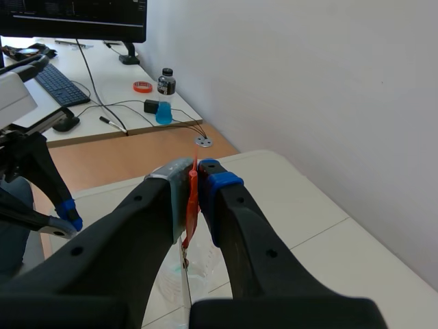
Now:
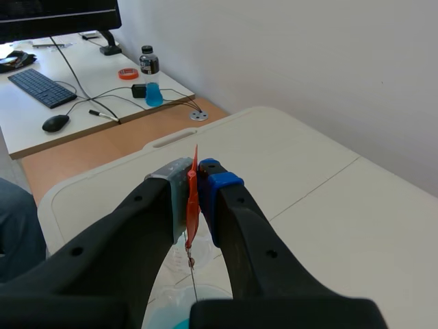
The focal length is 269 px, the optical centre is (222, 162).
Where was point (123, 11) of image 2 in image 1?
[149, 29]
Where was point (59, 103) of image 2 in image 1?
[72, 104]
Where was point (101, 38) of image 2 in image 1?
[122, 46]
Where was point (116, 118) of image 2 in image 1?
[125, 130]
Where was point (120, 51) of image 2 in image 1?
[138, 62]
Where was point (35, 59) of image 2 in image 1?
[55, 55]
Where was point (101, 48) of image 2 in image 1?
[120, 56]
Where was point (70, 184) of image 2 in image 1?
[82, 197]
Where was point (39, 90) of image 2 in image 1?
[54, 87]
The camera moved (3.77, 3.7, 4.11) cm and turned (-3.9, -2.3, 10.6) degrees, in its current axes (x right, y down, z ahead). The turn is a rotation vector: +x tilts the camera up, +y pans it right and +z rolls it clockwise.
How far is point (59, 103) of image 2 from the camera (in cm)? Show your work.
Match in image 1: (72, 104)
Lens distortion: small
With the camera's turn undone = (72, 104) rotated by (3.9, 2.3, -10.6) degrees = (74, 114)
Disparity in x = 74 - 59 = 15 px
Pixels from centre = 74 - 222 = -148 px
Depth = (focal length * move right - pixels from centre * move ahead) / disparity = (269 * 3.77 - (-148) * 4.11) / 15 = (1014.13 - (-608.28)) / 15 = 1622.41 / 15 = 108.2 cm
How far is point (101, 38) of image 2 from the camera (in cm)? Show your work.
Match in image 1: (122, 46)
Lens distortion: small
With the camera's turn undone = (122, 46) rotated by (3.9, 2.3, -10.6) degrees = (110, 46)
Disparity in x = 110 - 101 = 9 px, too small to triangulate
Estimated depth ~ 170.0 cm
